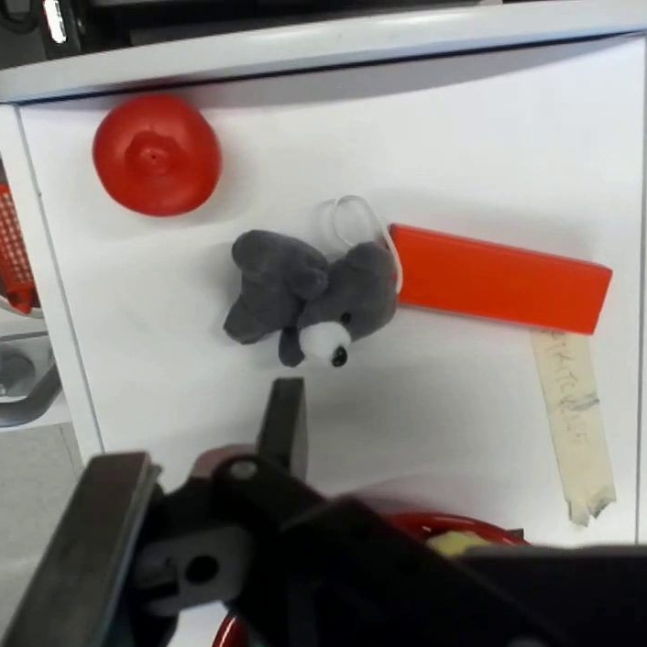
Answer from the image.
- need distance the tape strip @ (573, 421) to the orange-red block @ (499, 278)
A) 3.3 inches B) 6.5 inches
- A)
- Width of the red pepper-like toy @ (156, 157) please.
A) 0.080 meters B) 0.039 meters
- B)
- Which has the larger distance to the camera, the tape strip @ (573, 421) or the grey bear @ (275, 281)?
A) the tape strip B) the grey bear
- A)
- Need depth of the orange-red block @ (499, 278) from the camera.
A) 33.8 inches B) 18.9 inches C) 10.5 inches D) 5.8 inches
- C)
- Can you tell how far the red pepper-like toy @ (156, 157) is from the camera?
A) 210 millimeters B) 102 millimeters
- A)
